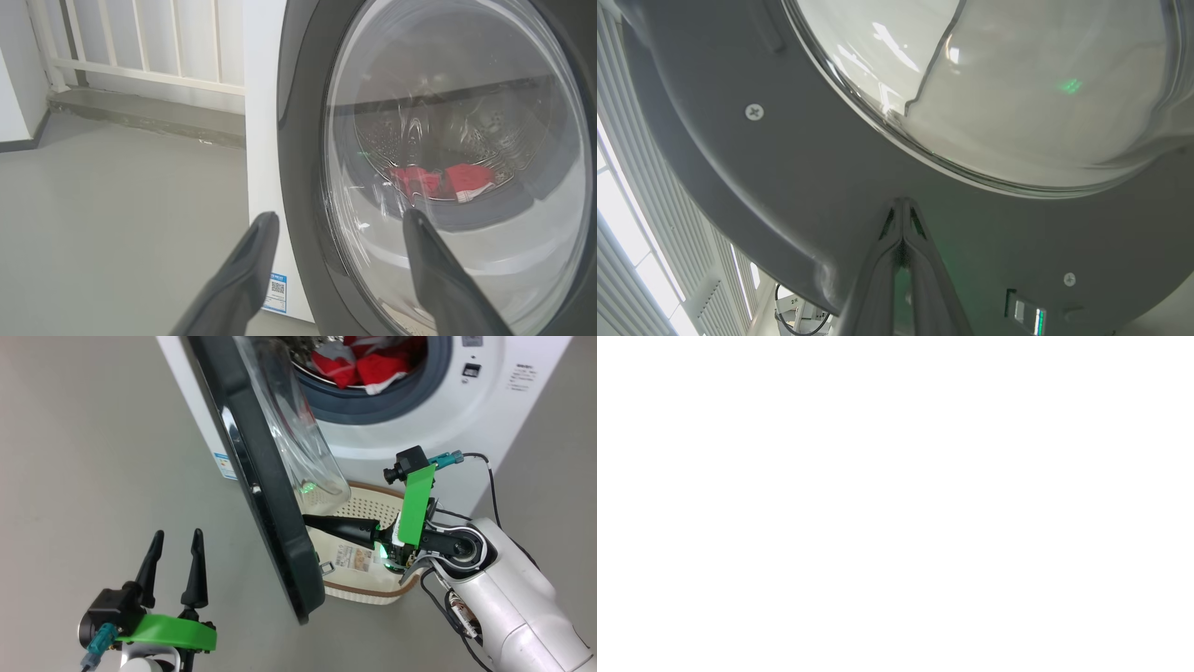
depth from camera for the spot at <269, 16>
[mm] -> 410 mm.
Depth of the white railing near <140, 15> from the viewer (mm)? -> 1394 mm.
What depth does the camera see the grey floor near <90, 234> at (mm)? -> 915 mm.
